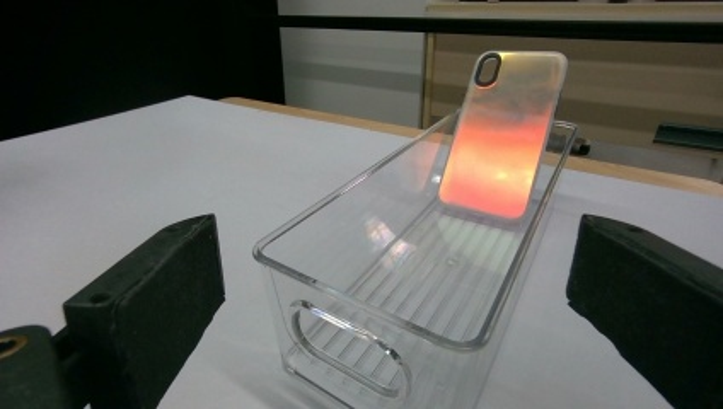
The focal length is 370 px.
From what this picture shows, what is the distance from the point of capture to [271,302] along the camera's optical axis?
161 millimetres

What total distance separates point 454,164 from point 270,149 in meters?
0.238

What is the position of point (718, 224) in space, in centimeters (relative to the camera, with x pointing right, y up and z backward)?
(28.5, -1.7, -29.3)

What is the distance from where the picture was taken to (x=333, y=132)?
503mm

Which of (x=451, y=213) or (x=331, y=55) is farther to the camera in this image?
(x=331, y=55)

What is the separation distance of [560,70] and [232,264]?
29.4 cm

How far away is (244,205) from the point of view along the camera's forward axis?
0.335 m

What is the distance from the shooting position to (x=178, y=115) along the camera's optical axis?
59.1 centimetres

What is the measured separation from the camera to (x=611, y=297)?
0.264ft

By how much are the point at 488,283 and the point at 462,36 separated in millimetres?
1323

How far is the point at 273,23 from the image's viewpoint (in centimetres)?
141.2

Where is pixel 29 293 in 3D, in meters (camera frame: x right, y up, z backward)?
(-0.213, -0.058, -0.237)

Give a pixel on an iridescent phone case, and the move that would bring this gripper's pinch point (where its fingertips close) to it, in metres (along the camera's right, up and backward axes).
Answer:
(502, 128), offset (0.108, 0.068, -0.192)

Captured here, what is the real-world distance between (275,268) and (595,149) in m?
1.427

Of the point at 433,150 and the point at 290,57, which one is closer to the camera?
the point at 433,150

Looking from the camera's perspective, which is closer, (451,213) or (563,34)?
(451,213)

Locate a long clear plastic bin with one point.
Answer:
[410, 282]

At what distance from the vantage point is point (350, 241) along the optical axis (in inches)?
8.74

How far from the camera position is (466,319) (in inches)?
8.34
